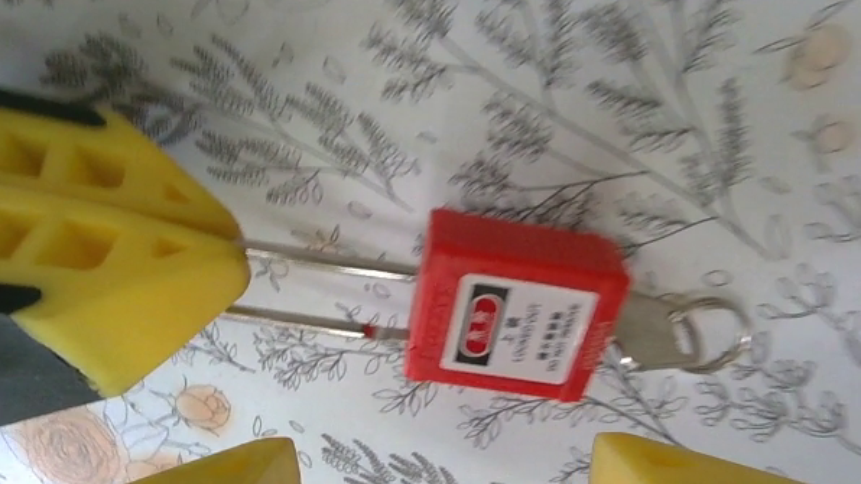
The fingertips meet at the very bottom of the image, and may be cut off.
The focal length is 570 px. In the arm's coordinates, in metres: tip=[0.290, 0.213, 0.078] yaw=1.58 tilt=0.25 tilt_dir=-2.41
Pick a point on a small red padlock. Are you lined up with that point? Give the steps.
Small red padlock: pixel (512, 320)
Where the gripper would land: (470, 357)
Error right in the image ~ 0.009 m
Error up in the image ~ 0.010 m
Image right, in the arm's axes = (cos(yaw), sin(yaw)) = (cos(1.58), sin(1.58)) = (-0.009, 1.000)
Image up, in the arm's axes = (-sin(yaw), cos(yaw)) = (-1.000, -0.009)
Move = error right * image right + error up * image up = 0.009 * (-0.009, 1.000) + 0.010 * (-1.000, -0.009) = (-0.010, 0.009) m
Goal = tip + move = (0.290, 0.213) + (-0.010, 0.009) = (0.280, 0.222) m
Distance to move = sqrt((-0.010)**2 + 0.009**2) = 0.013 m
Lined up (within 0.02 m)? 0.013 < 0.02, so yes
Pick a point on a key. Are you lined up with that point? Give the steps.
Key: pixel (681, 334)
Where the gripper would land: (470, 357)
Error right in the image ~ 0.053 m
Error up in the image ~ -0.002 m
Image right, in the arm's axes = (cos(yaw), sin(yaw)) = (cos(1.58), sin(1.58)) = (-0.009, 1.000)
Image up, in the arm's axes = (-sin(yaw), cos(yaw)) = (-1.000, -0.009)
Move = error right * image right + error up * image up = 0.053 * (-0.009, 1.000) + (-0.002) * (-1.000, -0.009) = (0.002, 0.053) m
Goal = tip + move = (0.290, 0.213) + (0.002, 0.053) = (0.292, 0.266) m
Distance to move = sqrt(0.002**2 + 0.053**2) = 0.053 m
Lined up (within 0.02 m)? 0.053 >= 0.02, so no
